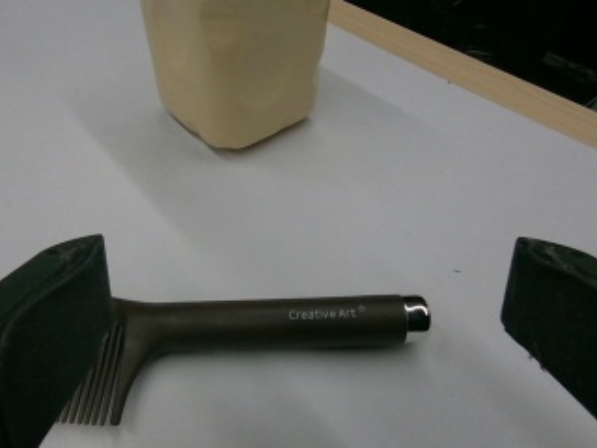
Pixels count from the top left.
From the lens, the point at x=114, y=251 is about 7.2 inches away.
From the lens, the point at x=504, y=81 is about 14.4 inches away.
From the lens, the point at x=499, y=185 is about 9.3 inches away.
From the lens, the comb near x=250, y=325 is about 5.8 inches away.
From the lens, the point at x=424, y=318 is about 6.0 inches away.
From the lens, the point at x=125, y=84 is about 11.0 inches away.
